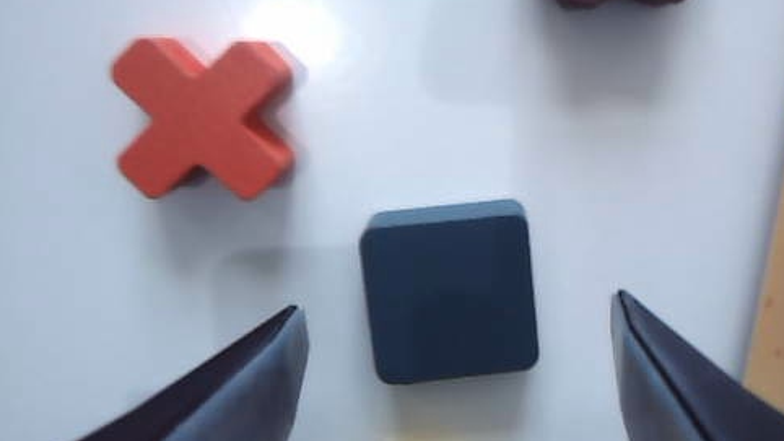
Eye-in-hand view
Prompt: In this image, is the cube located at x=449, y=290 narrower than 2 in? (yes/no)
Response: yes

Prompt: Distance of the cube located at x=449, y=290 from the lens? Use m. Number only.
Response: 0.134

